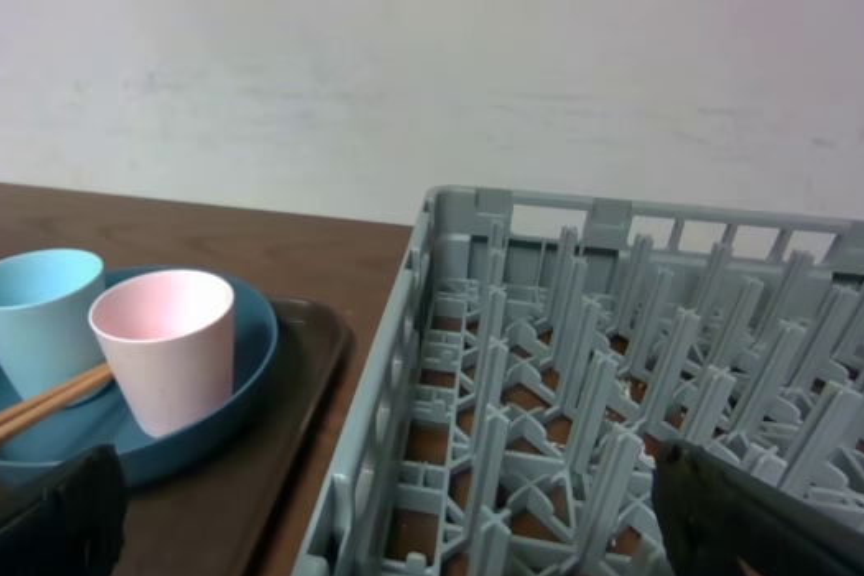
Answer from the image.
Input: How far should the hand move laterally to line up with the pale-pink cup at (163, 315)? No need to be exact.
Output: My estimate is 13 centimetres to the left.
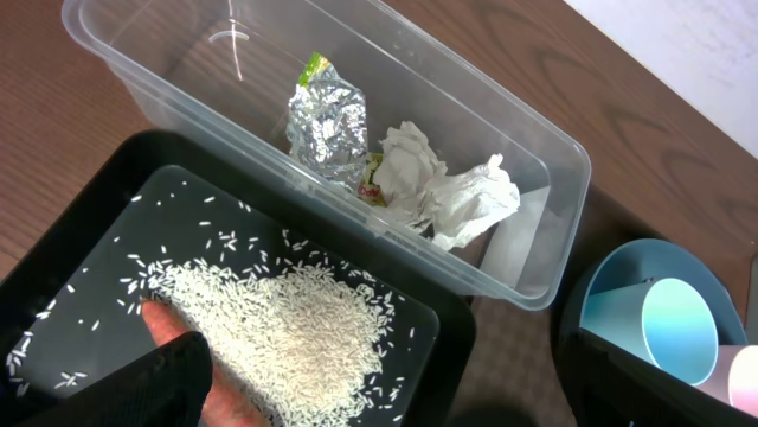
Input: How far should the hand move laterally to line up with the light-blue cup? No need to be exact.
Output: My estimate is 19 centimetres to the right.
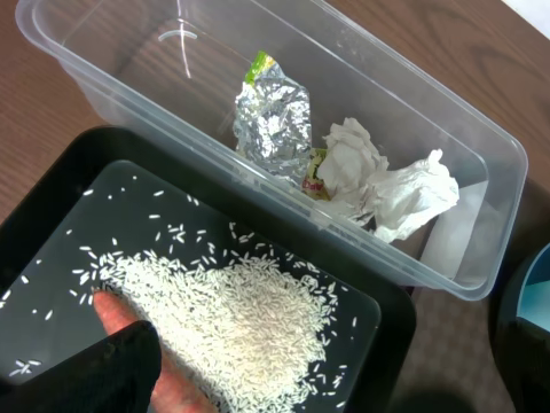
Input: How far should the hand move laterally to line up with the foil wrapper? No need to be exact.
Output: My estimate is 4 centimetres to the left.
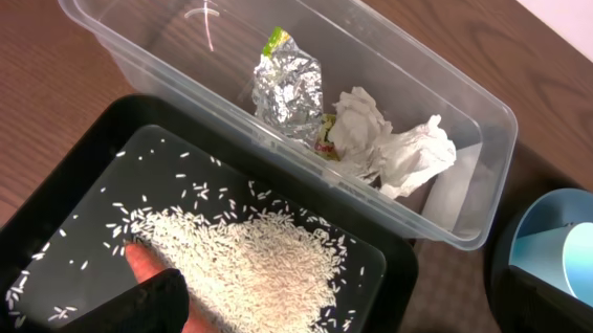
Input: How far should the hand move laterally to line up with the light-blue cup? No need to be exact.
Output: My estimate is 23 centimetres to the right.
